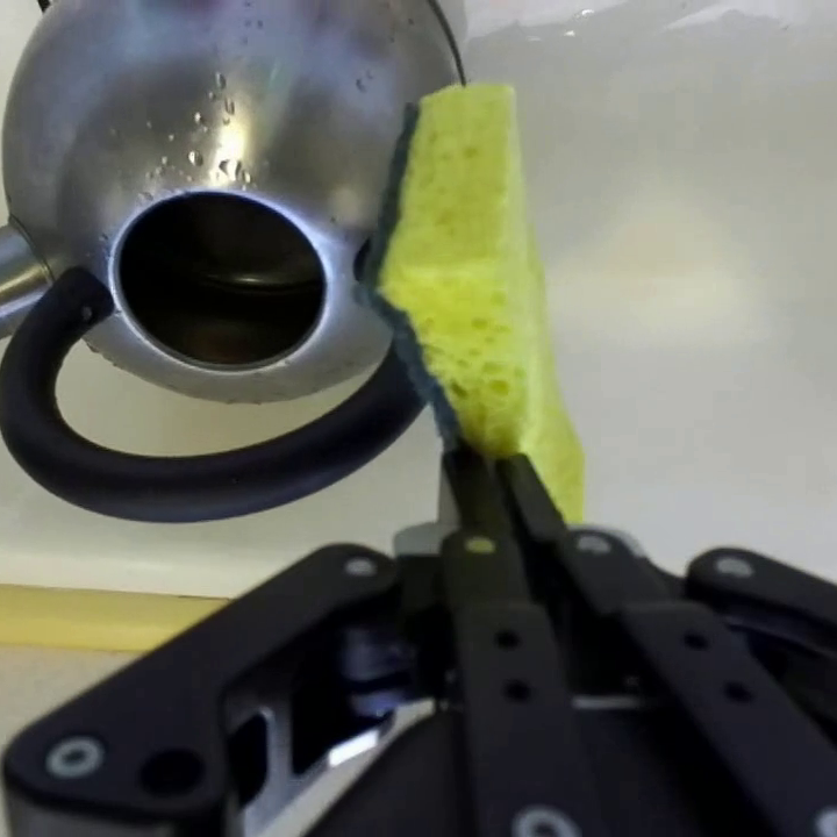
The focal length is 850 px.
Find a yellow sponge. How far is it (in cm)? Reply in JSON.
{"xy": [458, 274], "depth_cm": 13.7}
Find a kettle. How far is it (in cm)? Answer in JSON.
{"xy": [206, 112], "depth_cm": 28.1}
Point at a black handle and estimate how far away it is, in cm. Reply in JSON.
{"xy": [159, 489], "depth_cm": 21.2}
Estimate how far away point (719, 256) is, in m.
0.41
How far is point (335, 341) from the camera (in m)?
0.32
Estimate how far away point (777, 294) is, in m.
0.42
